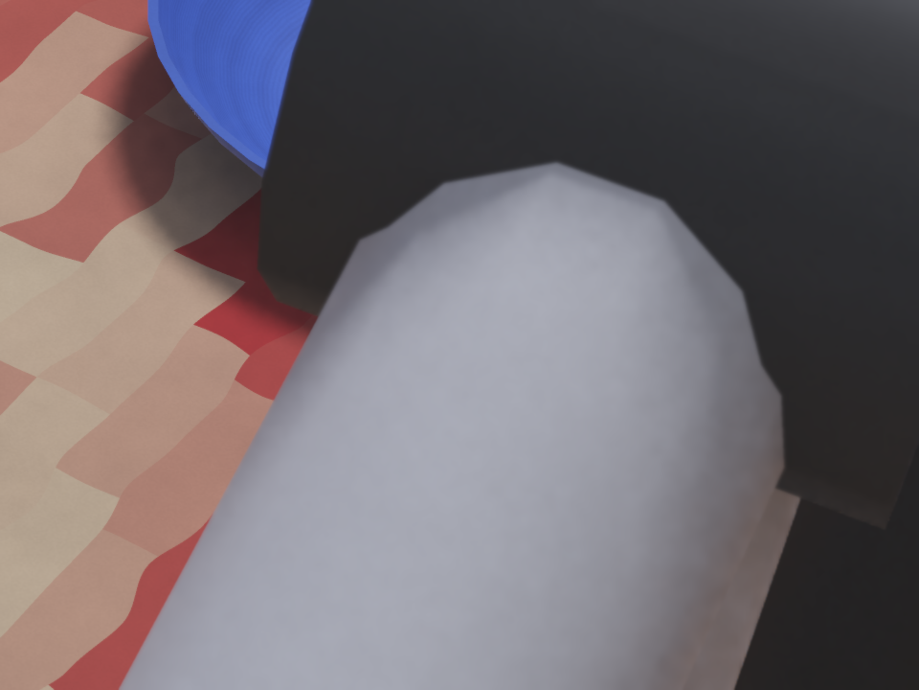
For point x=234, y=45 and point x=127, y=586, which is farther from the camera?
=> point x=234, y=45
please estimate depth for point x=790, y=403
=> 32.4 cm
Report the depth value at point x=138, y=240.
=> 83.1 cm
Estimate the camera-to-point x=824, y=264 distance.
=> 31.4 cm
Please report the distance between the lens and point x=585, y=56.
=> 31.7 cm
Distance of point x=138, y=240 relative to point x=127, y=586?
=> 12.9 cm
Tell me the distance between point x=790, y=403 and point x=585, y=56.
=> 4.3 cm
